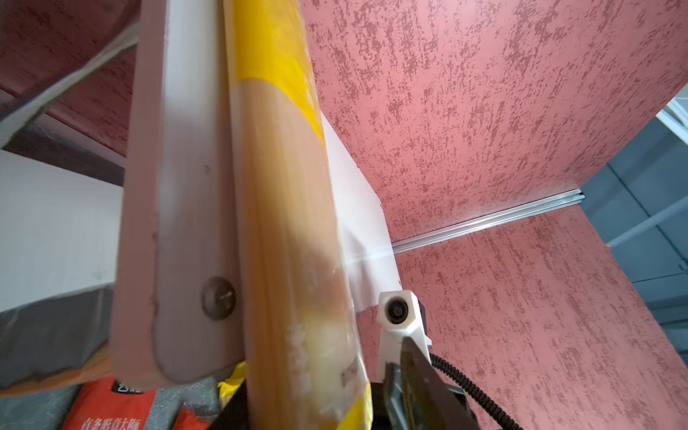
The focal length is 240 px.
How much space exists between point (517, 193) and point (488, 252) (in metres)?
0.219

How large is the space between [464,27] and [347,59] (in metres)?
0.151

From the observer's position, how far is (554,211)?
2.695 feet

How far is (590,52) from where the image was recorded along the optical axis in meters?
0.355

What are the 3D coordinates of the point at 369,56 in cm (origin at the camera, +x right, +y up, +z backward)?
(3.8, 19.4, -32.0)

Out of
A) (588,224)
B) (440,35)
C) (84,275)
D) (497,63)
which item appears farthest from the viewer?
(588,224)

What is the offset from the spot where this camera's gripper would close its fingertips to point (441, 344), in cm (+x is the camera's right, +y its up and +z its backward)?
(33.3, -35.4, -71.0)

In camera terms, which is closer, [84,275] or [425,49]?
[84,275]

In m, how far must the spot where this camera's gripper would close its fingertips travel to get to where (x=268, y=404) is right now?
0.040

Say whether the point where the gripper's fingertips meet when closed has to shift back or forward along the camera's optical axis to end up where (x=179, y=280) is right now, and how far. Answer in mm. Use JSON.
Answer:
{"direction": "back", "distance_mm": 28}

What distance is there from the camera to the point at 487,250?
0.856 metres

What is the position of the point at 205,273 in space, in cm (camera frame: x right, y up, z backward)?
(-4.1, -1.7, -7.3)

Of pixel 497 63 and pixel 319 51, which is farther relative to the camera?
pixel 497 63

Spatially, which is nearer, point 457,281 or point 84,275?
point 84,275

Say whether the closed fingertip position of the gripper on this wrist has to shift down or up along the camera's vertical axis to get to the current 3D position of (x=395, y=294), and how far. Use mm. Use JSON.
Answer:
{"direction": "down", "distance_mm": 20}

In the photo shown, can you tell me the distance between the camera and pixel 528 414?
669mm

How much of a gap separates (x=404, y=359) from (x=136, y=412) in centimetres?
39.4

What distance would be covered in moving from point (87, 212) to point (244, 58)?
1.054ft

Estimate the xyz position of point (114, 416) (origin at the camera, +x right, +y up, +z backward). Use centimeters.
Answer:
(-26.5, -22.1, -28.2)

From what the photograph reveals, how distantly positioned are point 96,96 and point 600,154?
3.350 feet

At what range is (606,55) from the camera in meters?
0.363

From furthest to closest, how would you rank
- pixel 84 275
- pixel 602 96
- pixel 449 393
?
pixel 602 96, pixel 84 275, pixel 449 393

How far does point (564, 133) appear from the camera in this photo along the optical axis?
0.511m

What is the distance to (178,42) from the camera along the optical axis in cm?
9.0

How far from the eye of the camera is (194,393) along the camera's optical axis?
0.398m

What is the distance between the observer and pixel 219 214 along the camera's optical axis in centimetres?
8.3

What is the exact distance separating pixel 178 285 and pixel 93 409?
363 mm
